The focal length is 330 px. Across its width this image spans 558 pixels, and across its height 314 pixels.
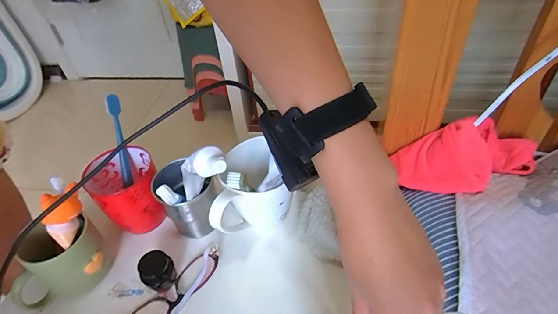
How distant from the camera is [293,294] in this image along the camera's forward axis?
1.266 feet

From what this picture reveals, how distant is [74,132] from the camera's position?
169.9 centimetres

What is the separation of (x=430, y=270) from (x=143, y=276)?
29.9cm

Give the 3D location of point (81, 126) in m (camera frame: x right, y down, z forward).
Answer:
(-1.015, -0.155, 1.716)

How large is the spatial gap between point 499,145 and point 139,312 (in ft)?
1.817

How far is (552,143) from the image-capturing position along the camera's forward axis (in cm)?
53.4

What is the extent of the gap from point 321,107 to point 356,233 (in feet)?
0.304

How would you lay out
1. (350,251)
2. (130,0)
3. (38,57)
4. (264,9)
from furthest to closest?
(38,57), (130,0), (350,251), (264,9)

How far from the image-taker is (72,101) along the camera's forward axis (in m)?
1.712

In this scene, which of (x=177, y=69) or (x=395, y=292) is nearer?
(x=395, y=292)

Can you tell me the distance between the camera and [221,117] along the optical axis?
1.511 m

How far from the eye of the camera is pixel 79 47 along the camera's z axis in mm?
1620

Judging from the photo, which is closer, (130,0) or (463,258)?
(463,258)

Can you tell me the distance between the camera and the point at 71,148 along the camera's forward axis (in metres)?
1.680

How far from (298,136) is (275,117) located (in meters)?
0.053

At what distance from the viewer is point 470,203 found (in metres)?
0.444

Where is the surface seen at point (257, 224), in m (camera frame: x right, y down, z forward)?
(-0.028, 0.089, 0.443)

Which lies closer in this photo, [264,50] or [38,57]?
[264,50]

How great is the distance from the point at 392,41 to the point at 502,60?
0.293 metres

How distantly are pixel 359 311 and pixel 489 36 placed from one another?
0.867m

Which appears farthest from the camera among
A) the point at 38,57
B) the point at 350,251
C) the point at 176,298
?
the point at 38,57

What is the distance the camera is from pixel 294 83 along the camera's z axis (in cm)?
22.3

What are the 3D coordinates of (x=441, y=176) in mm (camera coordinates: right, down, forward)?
(238, 28, 487)
